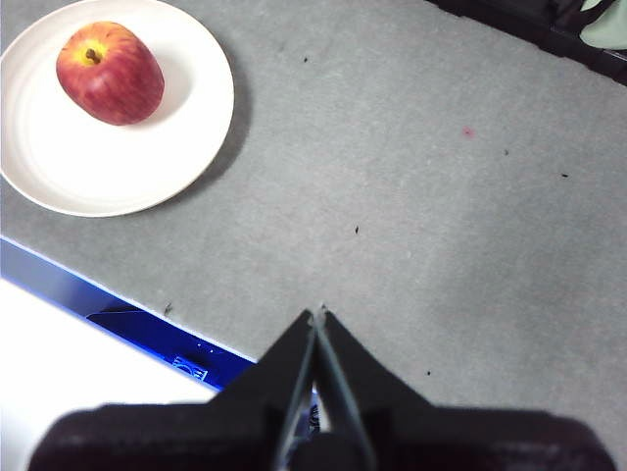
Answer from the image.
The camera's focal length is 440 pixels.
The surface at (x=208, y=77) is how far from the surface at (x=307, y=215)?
154mm

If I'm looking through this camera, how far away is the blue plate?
I can't tell, because I don't see any blue plate.

